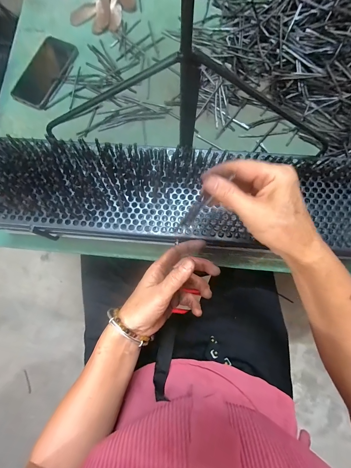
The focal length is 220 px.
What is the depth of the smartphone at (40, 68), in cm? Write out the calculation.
Opposite edges: (66, 42), (25, 104)
Real size parallel to the image plane: about 15.6 cm
Size in the image = sqrt((66 - 25)^2 + (104 - 42)^2) = 74 px
Depth = focal length * real size / size in the image = 220 * 15.6 / 74 = 46.4 cm
